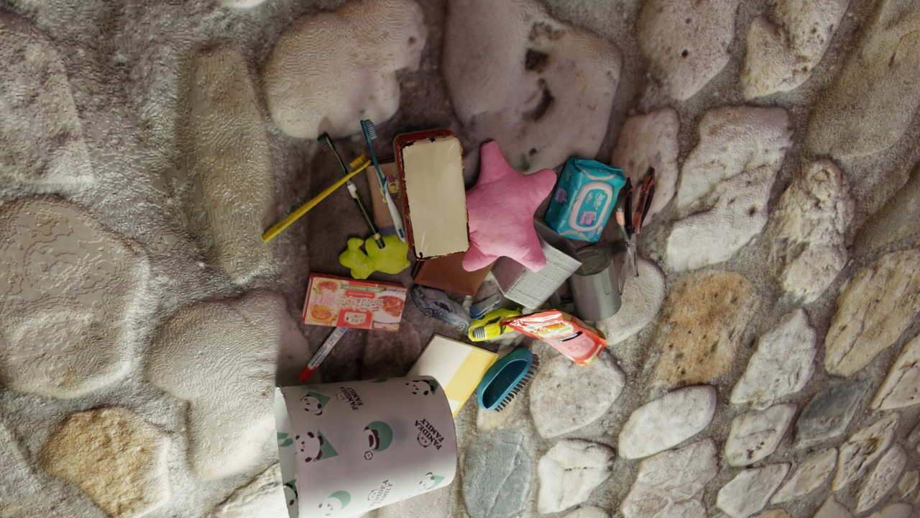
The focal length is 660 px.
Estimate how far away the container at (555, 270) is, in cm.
106.2
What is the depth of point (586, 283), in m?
1.09
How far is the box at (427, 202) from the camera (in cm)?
89.4
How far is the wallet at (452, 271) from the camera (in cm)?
104.5
